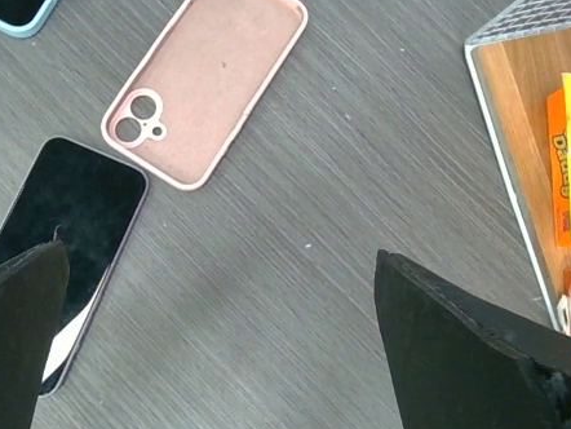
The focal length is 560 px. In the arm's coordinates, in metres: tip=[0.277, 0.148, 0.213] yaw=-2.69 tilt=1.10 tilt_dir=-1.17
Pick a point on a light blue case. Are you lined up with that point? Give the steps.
Light blue case: at (21, 32)
Going straight down, the gripper lands at: (191, 292)
Gap right in the image ≈ -0.112 m
Gap up in the image ≈ 0.162 m
Image right, in the arm's axes = (cos(yaw), sin(yaw)) = (cos(-2.69), sin(-2.69)) = (-0.900, -0.436)
Image up, in the arm's axes = (-sin(yaw), cos(yaw)) = (0.436, -0.900)
Move = gap right × image right + gap up × image up = -0.112 × (-0.900, -0.436) + 0.162 × (0.436, -0.900) = (0.171, -0.097) m
New position = tip + move = (0.277, 0.148) + (0.171, -0.097) = (0.448, 0.051) m
Length of the move = √(0.171² + (-0.097)²) = 0.197 m
Lined up (within 0.02 m)? 0.197 ≥ 0.02, so no
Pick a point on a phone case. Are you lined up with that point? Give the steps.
Phone case: at (218, 52)
Going straight down, the gripper lands at: (191, 292)
Gap right in the image ≈ 0.015 m
Gap up in the image ≈ 0.156 m
Image right, in the arm's axes = (cos(yaw), sin(yaw)) = (cos(-2.69), sin(-2.69)) = (-0.900, -0.436)
Image up, in the arm's axes = (-sin(yaw), cos(yaw)) = (0.436, -0.900)
Move = gap right × image right + gap up × image up = 0.015 × (-0.900, -0.436) + 0.156 × (0.436, -0.900) = (0.055, -0.147) m
New position = tip + move = (0.277, 0.148) + (0.055, -0.147) = (0.332, 0.001) m
Length of the move = √(0.055² + (-0.147)²) = 0.157 m
Lined up (within 0.02 m)? 0.157 ≥ 0.02, so no
